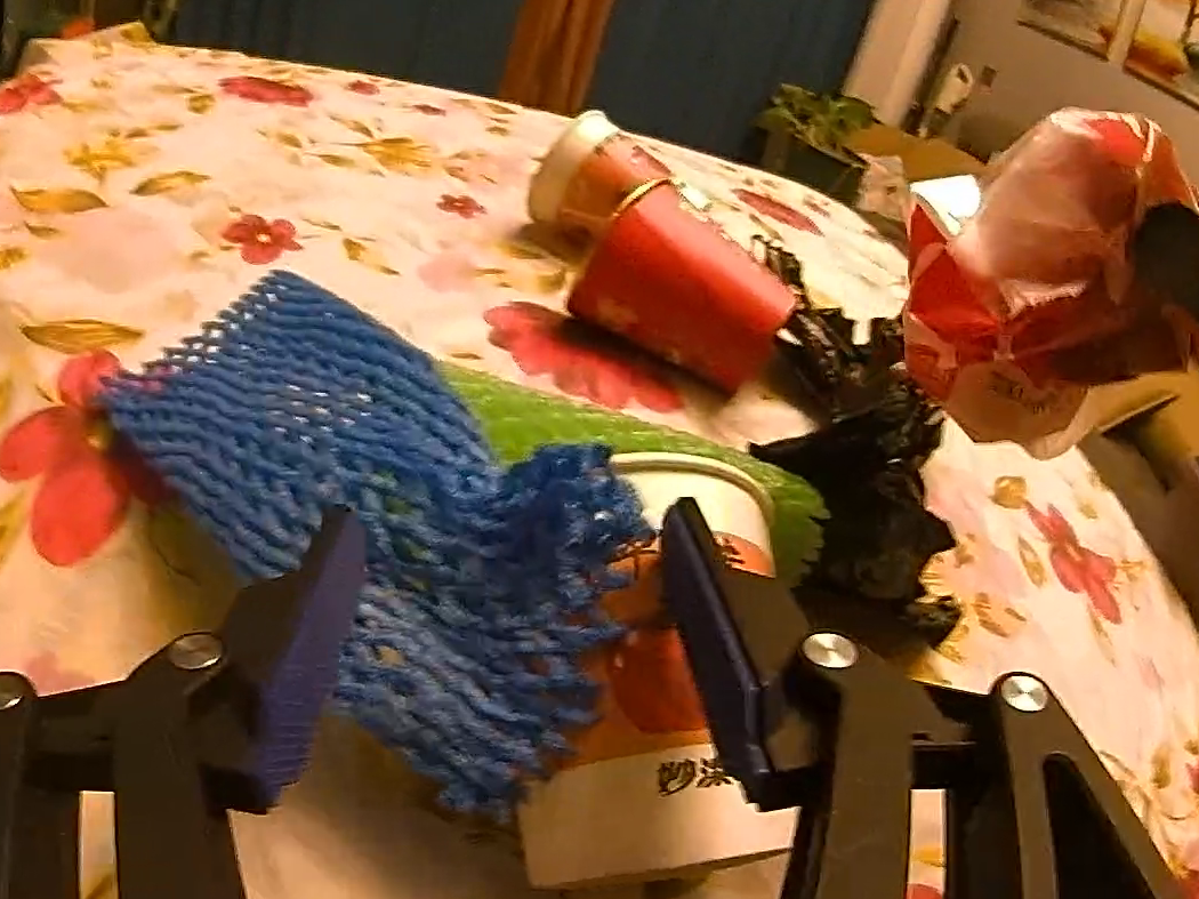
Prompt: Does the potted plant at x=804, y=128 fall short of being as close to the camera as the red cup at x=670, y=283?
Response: yes

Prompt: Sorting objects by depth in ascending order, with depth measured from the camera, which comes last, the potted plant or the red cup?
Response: the potted plant

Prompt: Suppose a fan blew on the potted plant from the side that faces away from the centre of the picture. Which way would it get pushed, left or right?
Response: left

